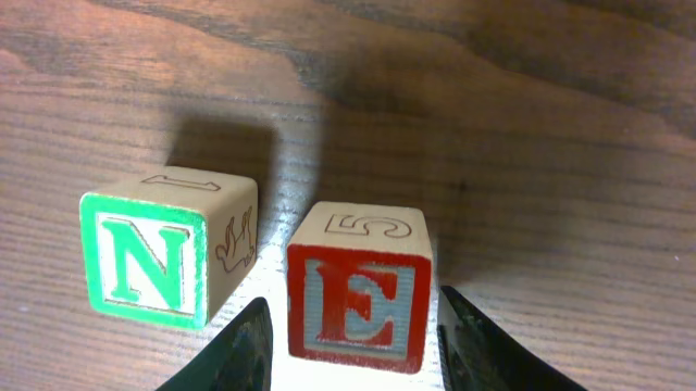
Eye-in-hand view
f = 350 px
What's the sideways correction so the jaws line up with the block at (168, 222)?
Left 3.7 cm.
